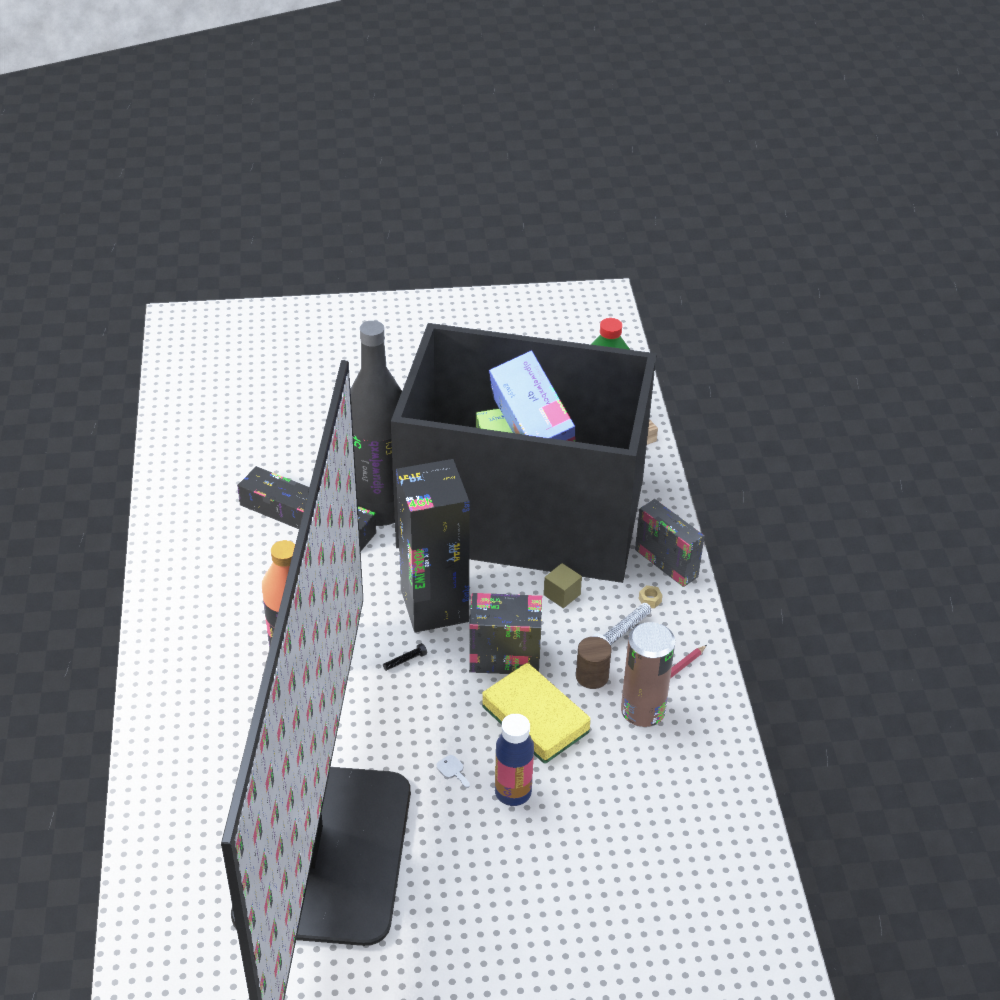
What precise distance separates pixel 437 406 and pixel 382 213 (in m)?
1.769

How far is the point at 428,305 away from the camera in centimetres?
246.6

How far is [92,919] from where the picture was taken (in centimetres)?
243.5

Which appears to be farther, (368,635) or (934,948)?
(934,948)

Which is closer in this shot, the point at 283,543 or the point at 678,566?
the point at 283,543

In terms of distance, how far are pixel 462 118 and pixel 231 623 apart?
2456 millimetres

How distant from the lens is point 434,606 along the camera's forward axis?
1957 mm

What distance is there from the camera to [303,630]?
1.481 meters

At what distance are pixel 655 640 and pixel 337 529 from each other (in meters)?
0.397

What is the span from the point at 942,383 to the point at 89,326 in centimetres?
184.8

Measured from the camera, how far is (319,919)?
1677 millimetres

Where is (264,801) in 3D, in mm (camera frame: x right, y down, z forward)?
(-199, 254, 1345)

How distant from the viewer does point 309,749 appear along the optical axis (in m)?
1.566

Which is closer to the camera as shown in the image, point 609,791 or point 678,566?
point 609,791

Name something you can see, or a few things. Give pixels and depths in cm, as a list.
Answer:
- bolt (406, 657): 193.9 cm
- can (647, 674): 180.9 cm

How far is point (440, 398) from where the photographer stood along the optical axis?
7.047ft

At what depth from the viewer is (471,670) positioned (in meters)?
1.933

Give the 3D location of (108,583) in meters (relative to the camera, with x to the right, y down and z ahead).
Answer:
(-0.721, 0.154, 2.939)
